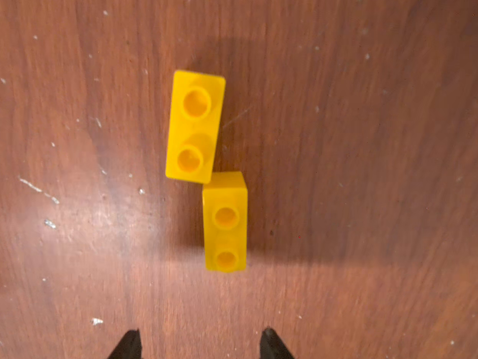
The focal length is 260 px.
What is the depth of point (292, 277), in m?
0.123
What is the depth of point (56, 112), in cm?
9.9
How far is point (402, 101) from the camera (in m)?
0.094
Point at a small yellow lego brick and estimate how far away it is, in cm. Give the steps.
Position in the image: (198, 94)
Edge pixels: (169, 123), (218, 130)
Size in the image = sqrt((218 - 169)^2 + (130 - 123)^2) = 49 px
True size: about 1.5 cm
Distance = focal length * true size / size in the image = 260 * 1.5 / 49 = 8.0 cm
